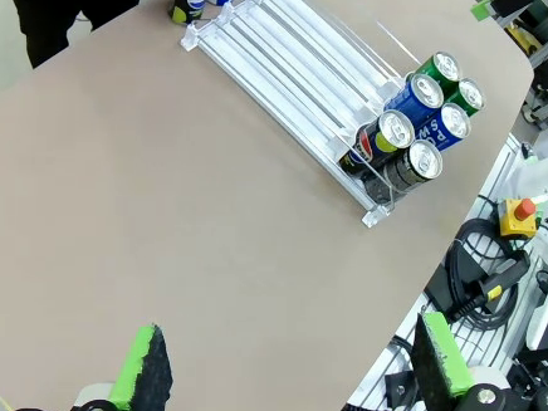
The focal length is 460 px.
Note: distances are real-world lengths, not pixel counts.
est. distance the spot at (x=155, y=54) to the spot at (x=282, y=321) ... 39.8 cm
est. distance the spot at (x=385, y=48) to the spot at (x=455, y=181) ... 26.6 cm
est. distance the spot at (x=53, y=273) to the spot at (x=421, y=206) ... 53.0 cm
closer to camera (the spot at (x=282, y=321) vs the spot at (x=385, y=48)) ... the spot at (x=282, y=321)
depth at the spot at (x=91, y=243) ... 49.6 cm
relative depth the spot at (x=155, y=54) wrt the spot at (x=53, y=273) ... 12.8 cm
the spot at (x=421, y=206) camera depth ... 68.3 cm
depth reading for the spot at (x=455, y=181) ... 72.9 cm
